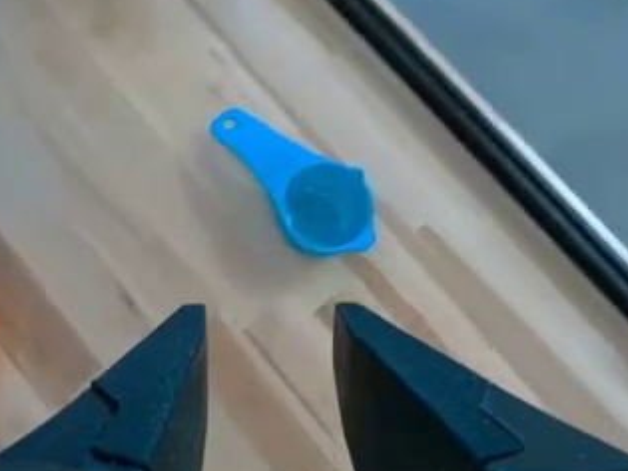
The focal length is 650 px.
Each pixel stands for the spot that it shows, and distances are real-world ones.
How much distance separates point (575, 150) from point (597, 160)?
0.057 meters

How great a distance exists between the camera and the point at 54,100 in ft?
1.504

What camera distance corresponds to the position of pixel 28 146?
0.444m

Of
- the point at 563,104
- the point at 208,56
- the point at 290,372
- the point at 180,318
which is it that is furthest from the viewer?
the point at 563,104

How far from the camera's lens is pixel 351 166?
50.4cm

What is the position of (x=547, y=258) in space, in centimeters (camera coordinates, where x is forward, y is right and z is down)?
(52.3, 17.4, 1.7)

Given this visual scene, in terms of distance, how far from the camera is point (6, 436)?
39.0 cm

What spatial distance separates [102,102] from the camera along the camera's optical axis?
0.467 metres

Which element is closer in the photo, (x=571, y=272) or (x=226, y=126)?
(x=226, y=126)

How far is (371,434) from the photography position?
0.295ft

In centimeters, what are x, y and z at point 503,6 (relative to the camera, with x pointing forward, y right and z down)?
(171.1, 47.3, -58.2)

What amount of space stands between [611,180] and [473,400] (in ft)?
5.543

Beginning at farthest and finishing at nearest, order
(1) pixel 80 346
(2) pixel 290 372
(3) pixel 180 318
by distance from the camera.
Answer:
(2) pixel 290 372 > (1) pixel 80 346 > (3) pixel 180 318

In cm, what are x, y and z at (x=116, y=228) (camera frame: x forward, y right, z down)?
(44.5, -14.0, -0.5)

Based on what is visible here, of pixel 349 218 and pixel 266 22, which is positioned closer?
pixel 349 218

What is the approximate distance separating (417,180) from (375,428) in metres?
0.437

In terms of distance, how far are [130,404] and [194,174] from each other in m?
0.413

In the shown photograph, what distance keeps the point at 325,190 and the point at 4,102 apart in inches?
9.65

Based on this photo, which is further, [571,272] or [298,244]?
[571,272]

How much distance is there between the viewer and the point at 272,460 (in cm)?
43.1

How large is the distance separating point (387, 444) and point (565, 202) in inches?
18.83

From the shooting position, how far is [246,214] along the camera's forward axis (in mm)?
472

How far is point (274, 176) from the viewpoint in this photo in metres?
0.450
